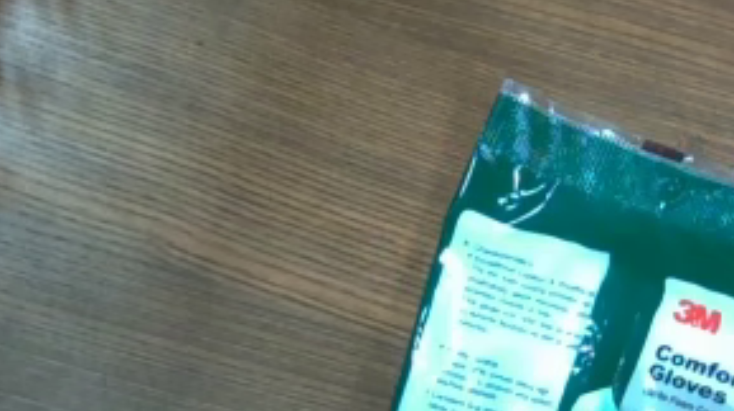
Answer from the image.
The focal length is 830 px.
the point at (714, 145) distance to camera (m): 0.29
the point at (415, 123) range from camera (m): 0.28
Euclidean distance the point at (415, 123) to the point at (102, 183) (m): 0.11
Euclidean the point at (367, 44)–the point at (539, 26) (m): 0.06
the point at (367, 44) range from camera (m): 0.28
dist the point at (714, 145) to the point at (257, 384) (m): 0.18
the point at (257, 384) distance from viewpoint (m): 0.28
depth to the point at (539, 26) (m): 0.29
